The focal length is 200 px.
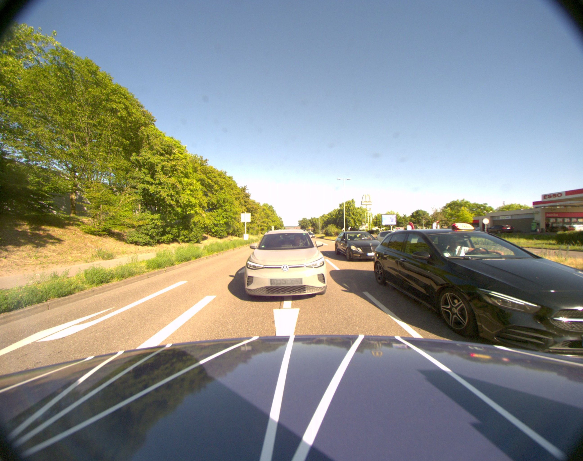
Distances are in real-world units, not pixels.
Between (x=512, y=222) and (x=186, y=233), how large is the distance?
55604mm

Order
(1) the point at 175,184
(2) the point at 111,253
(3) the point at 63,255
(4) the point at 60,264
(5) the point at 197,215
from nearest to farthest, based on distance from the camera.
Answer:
(4) the point at 60,264
(3) the point at 63,255
(2) the point at 111,253
(1) the point at 175,184
(5) the point at 197,215

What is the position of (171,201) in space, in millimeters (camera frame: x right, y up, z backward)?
(-9377, 2380, -15793)

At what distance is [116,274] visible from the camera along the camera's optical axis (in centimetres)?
656

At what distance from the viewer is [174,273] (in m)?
9.18

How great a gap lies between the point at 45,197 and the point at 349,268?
15148 millimetres

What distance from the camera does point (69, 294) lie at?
204 inches

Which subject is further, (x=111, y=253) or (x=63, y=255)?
(x=111, y=253)

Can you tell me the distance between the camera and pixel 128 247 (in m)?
13.8

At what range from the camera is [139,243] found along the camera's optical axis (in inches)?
566

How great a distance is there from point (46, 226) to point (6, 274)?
632cm

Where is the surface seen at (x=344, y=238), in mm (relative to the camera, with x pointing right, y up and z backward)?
(2974, -305, -11821)

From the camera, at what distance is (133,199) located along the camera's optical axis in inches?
644

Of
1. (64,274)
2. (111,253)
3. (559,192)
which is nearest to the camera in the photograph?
(64,274)

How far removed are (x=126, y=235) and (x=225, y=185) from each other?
17837 millimetres

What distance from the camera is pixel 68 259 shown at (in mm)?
9531

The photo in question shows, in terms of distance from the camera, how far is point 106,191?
14.5 meters

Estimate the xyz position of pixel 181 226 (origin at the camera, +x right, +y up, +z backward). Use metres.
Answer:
(-10.55, 0.63, -19.41)

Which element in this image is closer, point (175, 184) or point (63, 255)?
point (63, 255)

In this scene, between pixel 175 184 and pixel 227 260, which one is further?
pixel 175 184

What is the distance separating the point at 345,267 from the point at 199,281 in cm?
603

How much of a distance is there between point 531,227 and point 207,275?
2028 inches

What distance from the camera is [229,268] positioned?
977 cm
